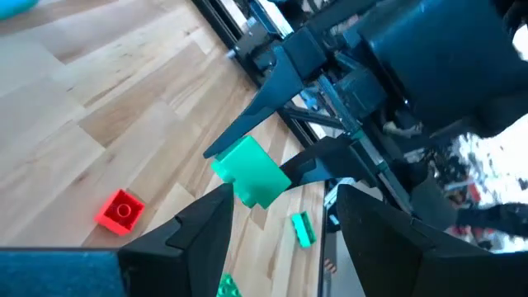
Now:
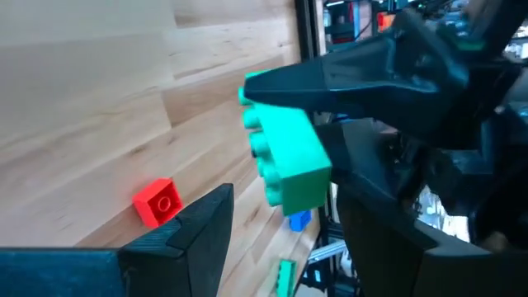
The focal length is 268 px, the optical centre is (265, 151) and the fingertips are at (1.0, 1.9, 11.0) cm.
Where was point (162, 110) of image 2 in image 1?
[88, 137]
